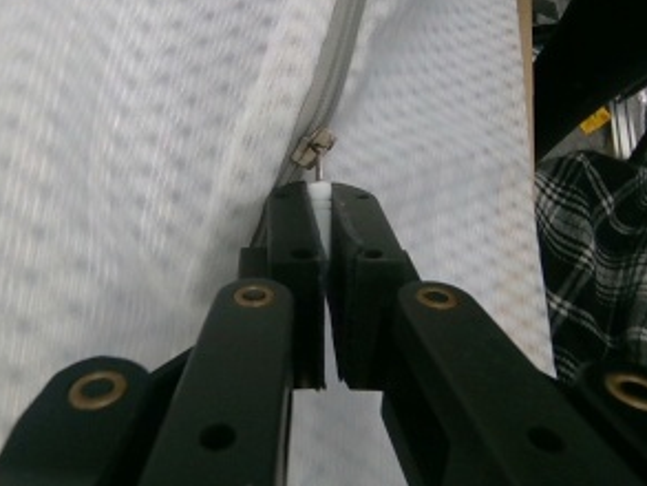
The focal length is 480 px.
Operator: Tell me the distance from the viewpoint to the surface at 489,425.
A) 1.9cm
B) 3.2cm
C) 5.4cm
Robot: C
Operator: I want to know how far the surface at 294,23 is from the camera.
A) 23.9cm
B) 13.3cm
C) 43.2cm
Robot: B
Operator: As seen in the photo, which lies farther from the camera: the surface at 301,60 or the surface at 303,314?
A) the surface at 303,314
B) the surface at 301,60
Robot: B
